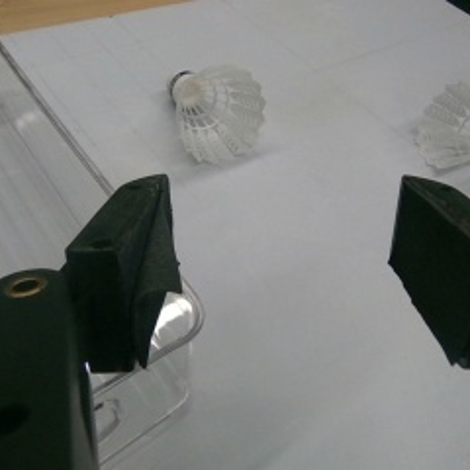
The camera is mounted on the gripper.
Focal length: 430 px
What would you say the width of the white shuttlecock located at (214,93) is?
61 millimetres
